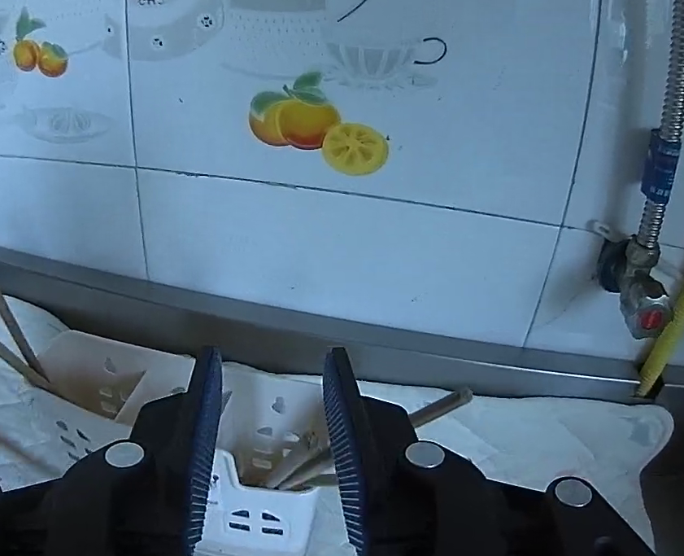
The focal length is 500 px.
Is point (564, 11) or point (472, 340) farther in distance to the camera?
point (472, 340)

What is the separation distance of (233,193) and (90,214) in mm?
147

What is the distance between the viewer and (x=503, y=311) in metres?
0.38

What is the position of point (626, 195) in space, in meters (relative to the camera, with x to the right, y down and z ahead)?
(0.207, -0.053, 0.315)

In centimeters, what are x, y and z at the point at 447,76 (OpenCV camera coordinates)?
(7.1, -12.7, 30.0)

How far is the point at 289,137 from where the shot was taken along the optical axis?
1.114ft

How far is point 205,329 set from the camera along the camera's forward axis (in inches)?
16.39

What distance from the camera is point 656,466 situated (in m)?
0.40

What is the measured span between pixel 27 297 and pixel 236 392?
0.29m

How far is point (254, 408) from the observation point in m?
0.31

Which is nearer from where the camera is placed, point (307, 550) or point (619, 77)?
point (619, 77)

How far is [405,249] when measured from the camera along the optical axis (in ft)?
1.21

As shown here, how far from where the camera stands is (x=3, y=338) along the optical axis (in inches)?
18.09

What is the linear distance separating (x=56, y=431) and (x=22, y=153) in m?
0.26

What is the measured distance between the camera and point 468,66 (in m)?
0.29

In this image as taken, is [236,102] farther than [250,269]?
No

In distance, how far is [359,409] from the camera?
0.10 meters

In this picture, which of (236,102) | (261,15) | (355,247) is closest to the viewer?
(261,15)

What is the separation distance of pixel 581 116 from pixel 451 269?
0.481ft

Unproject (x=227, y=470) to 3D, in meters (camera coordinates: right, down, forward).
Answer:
(-0.061, 0.109, 0.261)

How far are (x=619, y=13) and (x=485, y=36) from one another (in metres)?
0.10

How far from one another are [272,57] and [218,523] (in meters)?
0.32

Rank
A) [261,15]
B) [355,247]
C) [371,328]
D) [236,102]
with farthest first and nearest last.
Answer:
[371,328] > [355,247] > [236,102] > [261,15]
